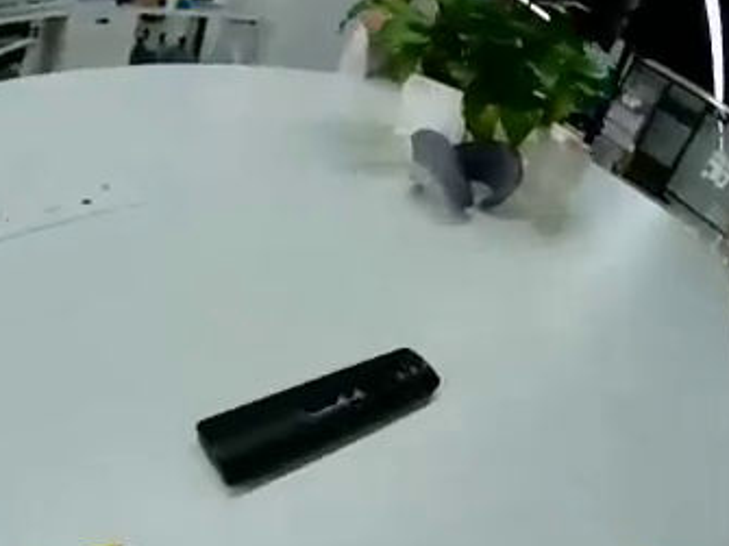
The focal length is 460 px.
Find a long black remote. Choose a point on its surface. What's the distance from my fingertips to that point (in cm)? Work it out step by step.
Where the fingertips would meet: at (372, 509), depth ≈ 12.4 cm
Long black remote: at (273, 433), depth ≈ 22.3 cm
Forward = object depth - fingertip depth = 22.3 - 12.4 = 9.9 cm
Right of the fingertips ≈ -5.2 cm
Down from the fingertips ≈ 0.0 cm
Distance = sqrt(forward^2 + right^2 + down^2) = sqrt(9.9^2 + (-5.2)^2 + 0.0^2) = 11.2 cm
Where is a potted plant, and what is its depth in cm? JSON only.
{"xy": [523, 72], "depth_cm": 50.7}
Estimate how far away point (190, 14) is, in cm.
190.1
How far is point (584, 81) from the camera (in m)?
0.531
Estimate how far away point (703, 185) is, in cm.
484.3
